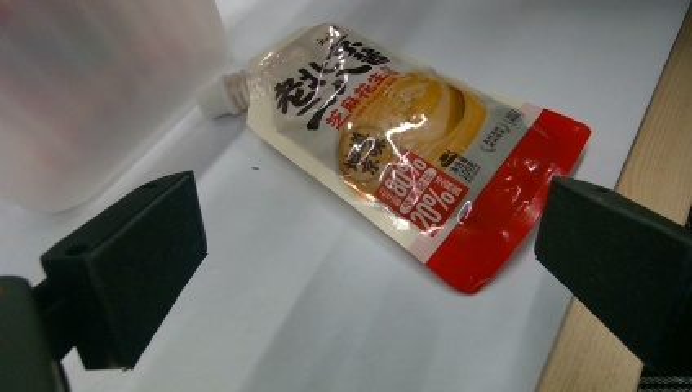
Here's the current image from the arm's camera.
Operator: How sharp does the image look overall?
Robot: Slightly soft and grainy
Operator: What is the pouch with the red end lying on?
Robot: It is lying on a white surface.
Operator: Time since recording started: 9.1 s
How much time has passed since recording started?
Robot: 9.1 s have passed since recording started.
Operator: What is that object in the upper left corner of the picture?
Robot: It is a translucent whitish plastic container.
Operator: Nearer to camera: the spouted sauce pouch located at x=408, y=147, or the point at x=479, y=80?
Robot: Measured from the camera, the closer of the spouted sauce pouch located at x=408, y=147 and the point at x=479, y=80 is the spouted sauce pouch located at x=408, y=147.
